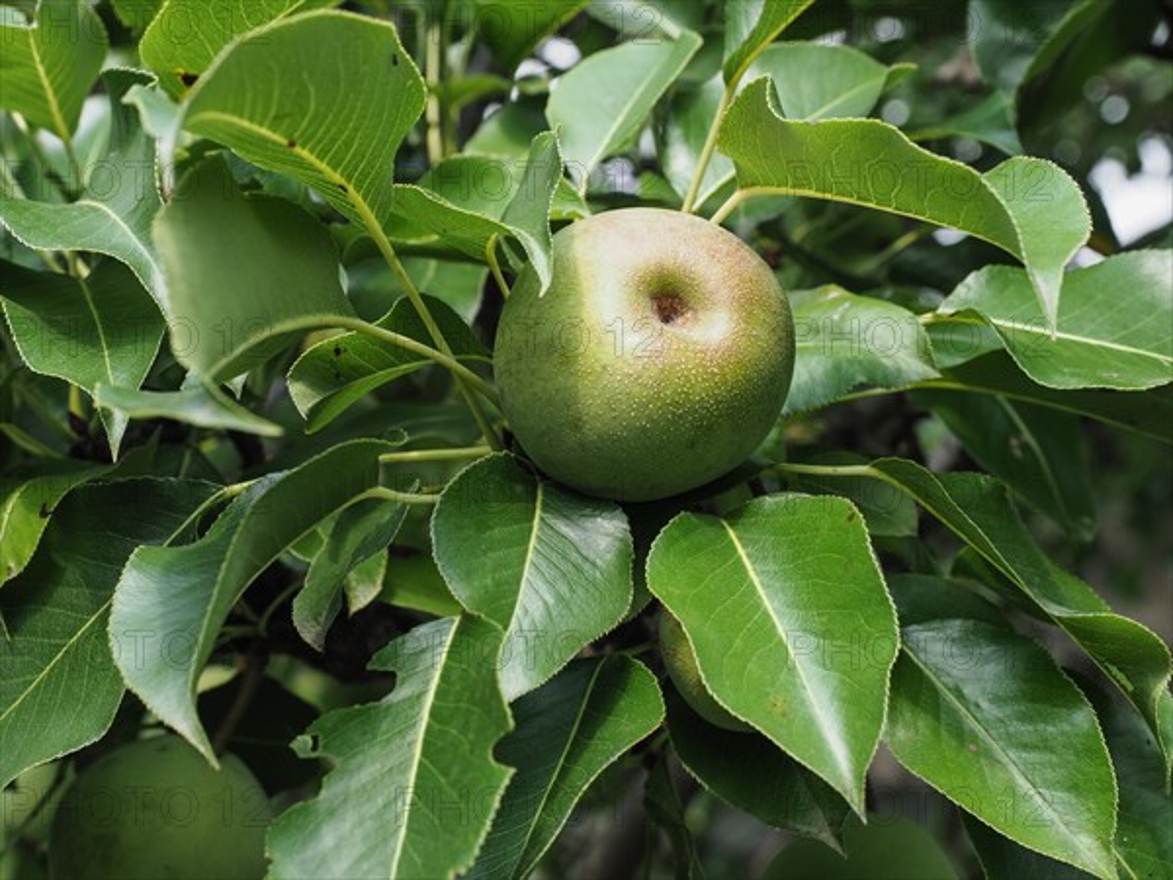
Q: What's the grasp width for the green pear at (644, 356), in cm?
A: Approximately 7.2 cm.
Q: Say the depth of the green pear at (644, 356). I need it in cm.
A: Approximately 49.5 cm.
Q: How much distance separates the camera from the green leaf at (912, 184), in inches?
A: Approximately 19.6 in.
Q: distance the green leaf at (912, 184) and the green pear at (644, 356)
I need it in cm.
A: Approximately 7.5 cm.
